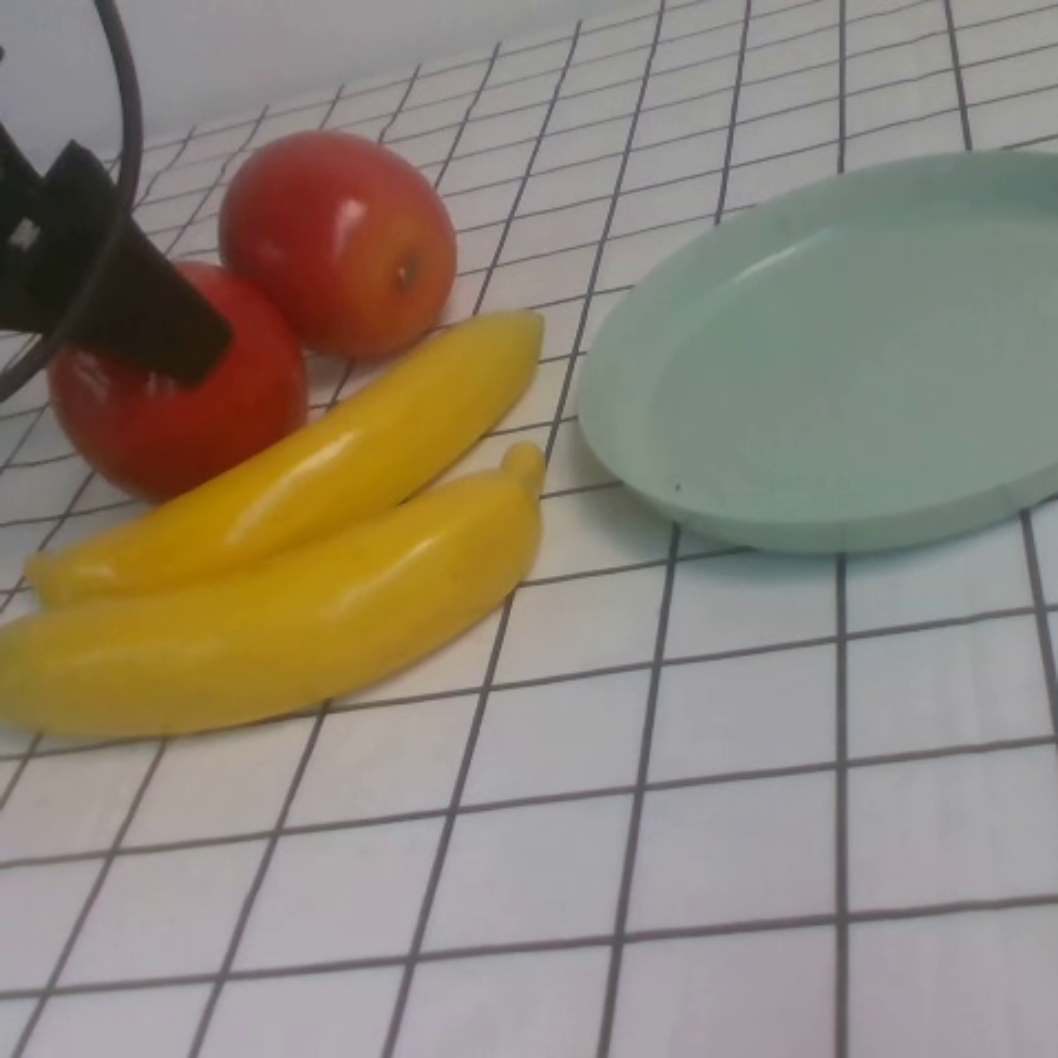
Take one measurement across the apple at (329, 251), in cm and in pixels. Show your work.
True size ≈ 7.3 cm
Opposite edges: (277, 303), (416, 168)
Apparent size = √((416 - 277)² + (303 - 168)²) = 194 px
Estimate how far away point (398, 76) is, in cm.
73.9
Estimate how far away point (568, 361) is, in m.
0.467
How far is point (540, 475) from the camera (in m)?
0.410
